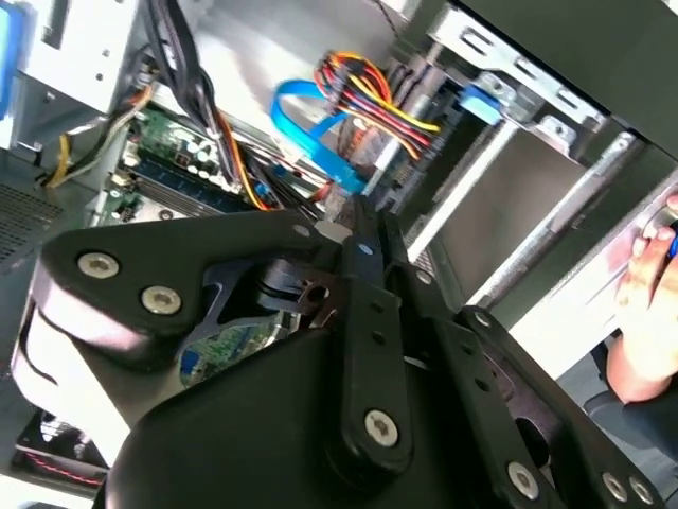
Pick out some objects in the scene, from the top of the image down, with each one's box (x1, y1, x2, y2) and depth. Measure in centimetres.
- black cable bundle: [144, 0, 238, 183]; 18.8 cm
- multicolored power cable: [314, 52, 440, 159]; 17.8 cm
- blue plastic latch: [460, 85, 501, 125]; 17.0 cm
- green motherboard: [94, 109, 276, 386]; 32.9 cm
- black cable bundle: [247, 154, 320, 221]; 28.9 cm
- blue plastic latch: [254, 182, 268, 197]; 30.8 cm

